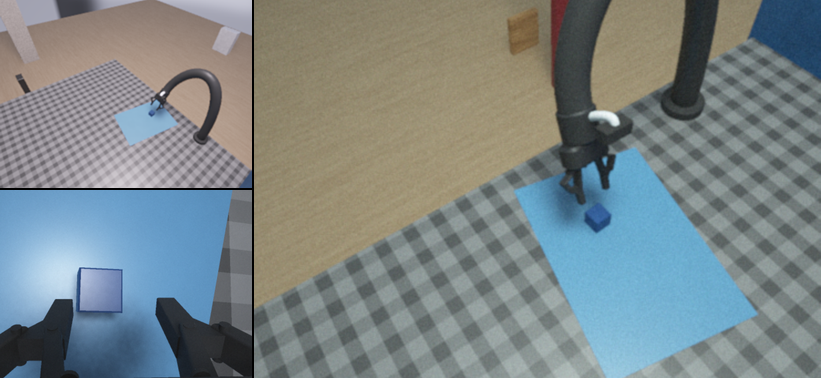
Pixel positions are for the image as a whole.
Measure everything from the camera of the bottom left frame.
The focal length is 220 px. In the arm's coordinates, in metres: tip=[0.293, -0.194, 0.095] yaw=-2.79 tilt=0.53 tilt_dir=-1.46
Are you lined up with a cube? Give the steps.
Cube: pixel (99, 290)
Going straight down, the gripper lands at: (102, 307)
Offset right in the image ≈ -0.003 m
Offset up in the image ≈ 0.012 m
Image right, in the arm's axes = (cos(yaw), sin(yaw)) = (cos(-2.79), sin(-2.79)) = (-0.939, -0.344)
Image up, in the arm's axes = (-sin(yaw), cos(yaw)) = (0.344, -0.939)
Move = offset right * image right + offset up * image up = -0.003 * (-0.939, -0.344) + 0.012 * (0.344, -0.939) = (0.007, -0.010) m
Target = tip + move = (0.293, -0.194) + (0.007, -0.010) = (0.300, -0.204) m
Length of the move = sqrt(0.007^2 + (-0.010)^2) = 0.012 m
Lined up (within 0.02 m)? 0.012 < 0.02, so yes
